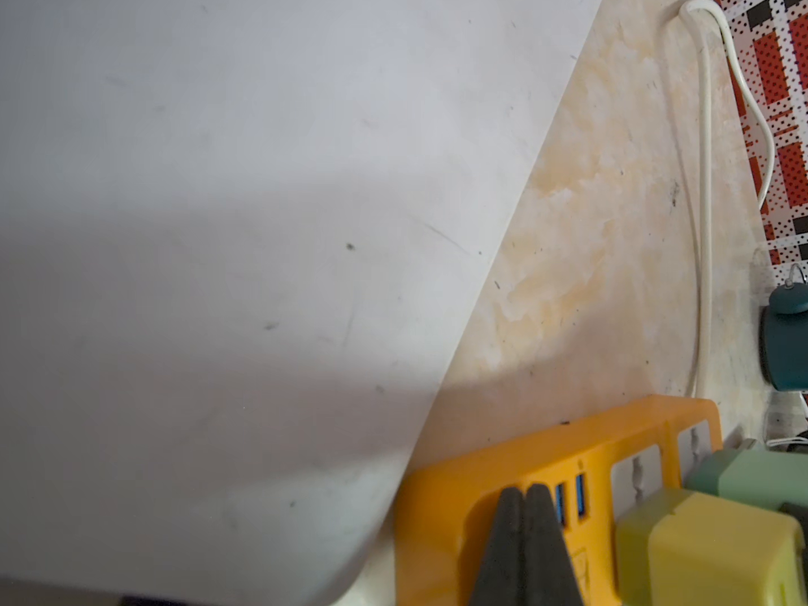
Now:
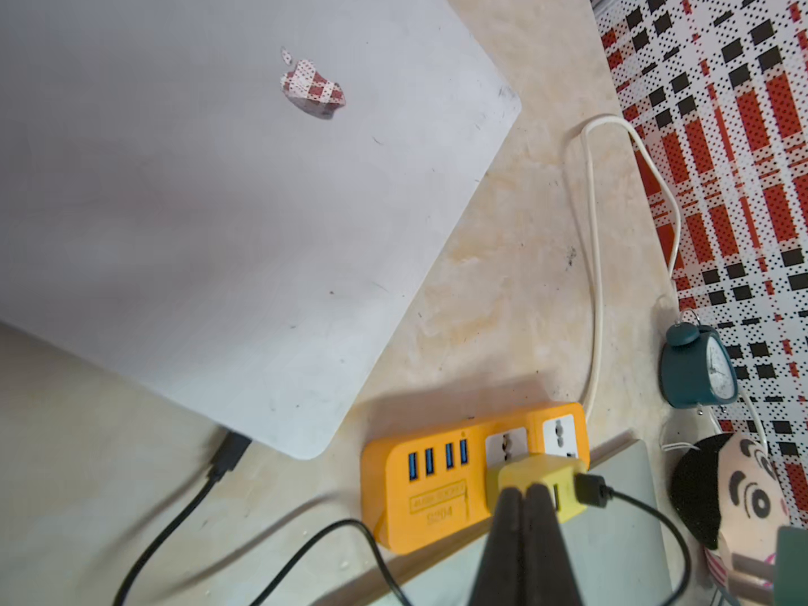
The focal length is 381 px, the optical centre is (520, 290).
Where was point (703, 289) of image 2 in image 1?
[792, 240]
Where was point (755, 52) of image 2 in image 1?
out of view
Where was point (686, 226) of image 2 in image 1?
[777, 160]
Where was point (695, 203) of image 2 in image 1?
[793, 128]
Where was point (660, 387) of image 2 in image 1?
[762, 365]
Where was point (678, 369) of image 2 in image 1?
[789, 344]
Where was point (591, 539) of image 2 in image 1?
hidden
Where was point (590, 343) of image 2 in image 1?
[697, 315]
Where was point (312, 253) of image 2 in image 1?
[302, 159]
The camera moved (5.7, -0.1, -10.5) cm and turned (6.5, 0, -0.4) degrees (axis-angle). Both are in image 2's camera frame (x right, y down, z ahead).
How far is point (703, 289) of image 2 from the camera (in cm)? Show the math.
Same point in image 1: (792, 240)
Lens distortion: small
Corrected for the turn = (792, 240) rotated by (-6.5, 0, 0.4) degrees = (790, 285)
Parallax in x = 790 - 703 = 87 px
Pixels from centre = 790 - 520 = 270 px
Depth = (focal length * move right - pixels from centre * move ahead) / parallax = (381 * 5.7 - 270 * (-10.5)) / 87 = (2171.7 - (-2835)) / 87 = 5006.7 / 87 = 57.5 cm
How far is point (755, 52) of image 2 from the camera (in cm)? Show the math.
Same point in image 1: out of view, so can't triangulate
Depth ~ 46.7 cm
